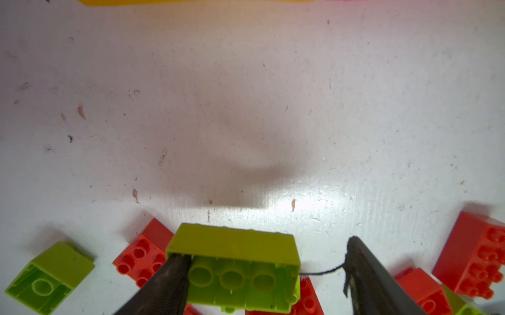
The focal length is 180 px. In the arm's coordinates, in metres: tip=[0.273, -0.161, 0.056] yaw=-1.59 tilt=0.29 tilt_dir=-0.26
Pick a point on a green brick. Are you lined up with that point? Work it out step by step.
Green brick: at (55, 272)
Spot straight below the gripper: (252, 256)
Gap right in the image ≈ -0.132 m
Gap up in the image ≈ -0.028 m
Image right, in the arm's axes = (cos(yaw), sin(yaw)) = (cos(-1.59), sin(-1.59)) = (-0.019, -1.000)
Image up, in the arm's axes = (-sin(yaw), cos(yaw)) = (1.000, -0.019)
Move = gap right × image right + gap up × image up = -0.132 × (-0.019, -1.000) + (-0.028) × (1.000, -0.019) = (-0.025, 0.133) m
New position = tip + move = (0.273, -0.161) + (-0.025, 0.133) = (0.248, -0.028) m
Distance to move = √((-0.025)² + 0.133²) = 0.135 m
Lined up (within 0.02 m)? 0.135 ≥ 0.02, so no
